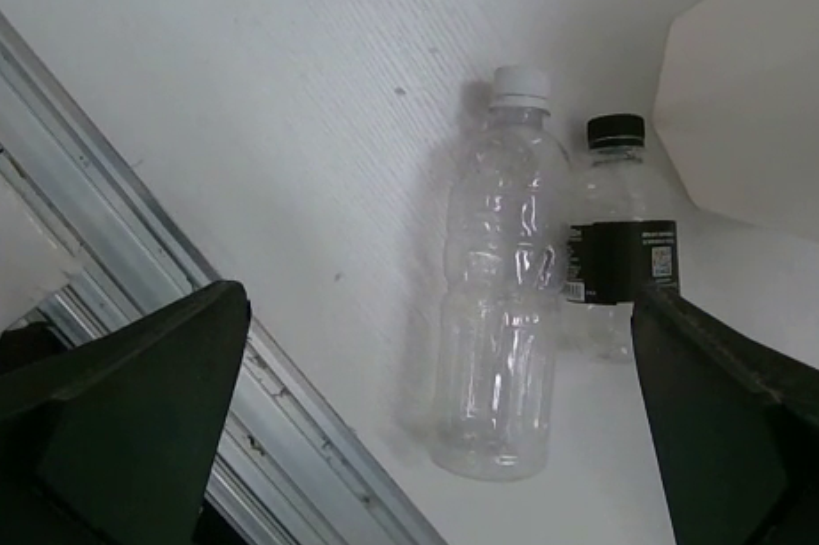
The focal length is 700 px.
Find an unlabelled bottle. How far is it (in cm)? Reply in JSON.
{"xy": [507, 229], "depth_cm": 35.5}
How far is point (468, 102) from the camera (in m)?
0.388
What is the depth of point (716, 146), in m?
0.373
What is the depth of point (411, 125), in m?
0.379
